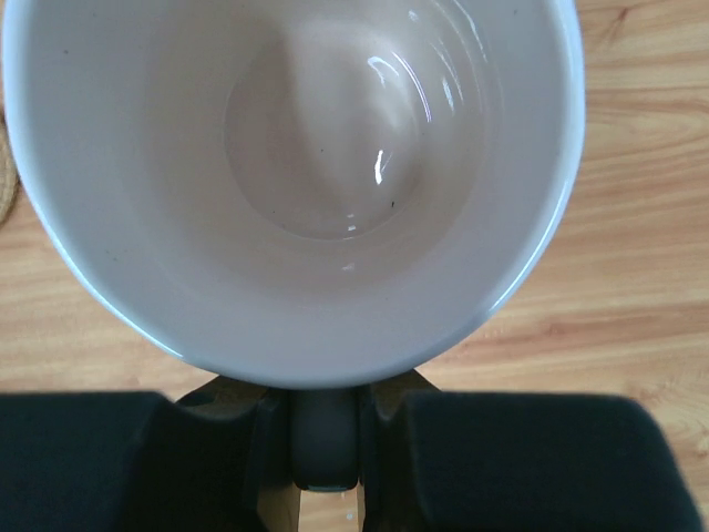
> What is the depth value of the spot at (481, 236)? Round it.
Around 9 centimetres.
> What is the depth value of the spot at (81, 49)? Round it.
Around 8 centimetres.
> What is the depth value of the spot at (293, 450)? Round it.
Around 9 centimetres.
> What is the depth value of the spot at (572, 134)? Round it.
Around 7 centimetres.
> What is the depth value of the spot at (604, 296)? Round it.
Around 26 centimetres.
> What is the depth value of the spot at (636, 344)? Round it.
Around 26 centimetres.
> distance camera the spot at (524, 477)
Round it.
Around 3 centimetres.
